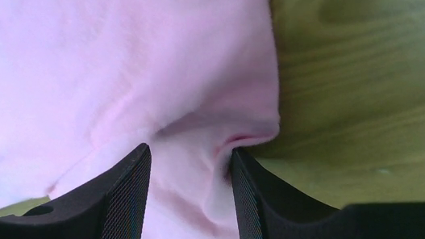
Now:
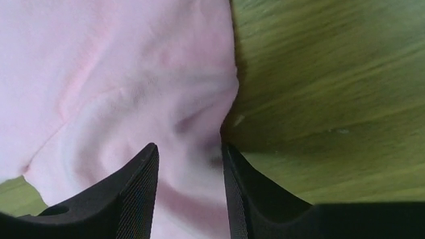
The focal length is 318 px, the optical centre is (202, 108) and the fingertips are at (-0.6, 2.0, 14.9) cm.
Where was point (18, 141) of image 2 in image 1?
[46, 164]
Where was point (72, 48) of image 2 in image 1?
[106, 82]
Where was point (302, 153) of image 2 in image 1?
[338, 188]
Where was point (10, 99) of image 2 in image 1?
[39, 125]
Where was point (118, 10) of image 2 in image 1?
[154, 49]
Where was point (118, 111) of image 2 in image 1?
[155, 144]
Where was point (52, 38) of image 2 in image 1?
[85, 71]
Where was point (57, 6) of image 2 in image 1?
[92, 42]
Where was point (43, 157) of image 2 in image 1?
[70, 179]
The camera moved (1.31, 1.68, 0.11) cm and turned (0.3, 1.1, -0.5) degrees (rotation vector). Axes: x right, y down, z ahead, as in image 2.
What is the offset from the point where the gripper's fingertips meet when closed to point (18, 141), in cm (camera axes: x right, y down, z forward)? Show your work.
Match in image 1: (46, 164)
Lens distortion: small
With the camera's turn undone = (46, 164) rotated by (-0.3, -1.1, 0.5) degrees = (38, 165)
Shift in y = 165 - 141 = 24 px
Pixels from centre = 165 - 108 = 57 px
Depth = (focal length * move down - pixels from centre * move ahead) / shift = (318 * 1.68 - 57 * 0.11) / 24 = (534.24 - 6.27) / 24 = 527.97 / 24 = 22.0 cm
Right of the camera = (x - centre x) * depth / focal length = (18 - 202) * 22.0 / 318 = -12.7 cm
Down from the camera = (y - centre y) * depth / focal length = (141 - 108) * 22.0 / 318 = 2.3 cm
From the fingertips = (right, down, depth) - fingertips = (-12.7, 2.3, 22.0) - (-0.6, 2.0, 14.9) = (-12.1, 0.3, 7.1) cm
Would the fingertips close on that exact spot? no
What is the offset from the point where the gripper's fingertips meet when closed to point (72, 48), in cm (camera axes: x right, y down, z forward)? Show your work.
Match in image 1: (106, 82)
Lens distortion: small
With the camera's turn undone = (106, 82) rotated by (-0.3, -1.1, 0.5) degrees = (100, 83)
Shift in y = 83 - 48 = 35 px
Pixels from centre = 83 - 108 = -25 px
Depth = (focal length * move down - pixels from centre * move ahead) / shift = (318 * 1.68 - (-25) * 0.11) / 35 = (534.24 - (-2.75)) / 35 = 536.99 / 35 = 15.3 cm
Right of the camera = (x - centre x) * depth / focal length = (72 - 202) * 15.3 / 318 = -6.3 cm
Down from the camera = (y - centre y) * depth / focal length = (48 - 108) * 15.3 / 318 = -2.9 cm
From the fingertips = (right, down, depth) - fingertips = (-6.3, -2.9, 15.3) - (-0.6, 2.0, 14.9) = (-5.7, -4.9, 0.4) cm
Would the fingertips close on that exact spot? no
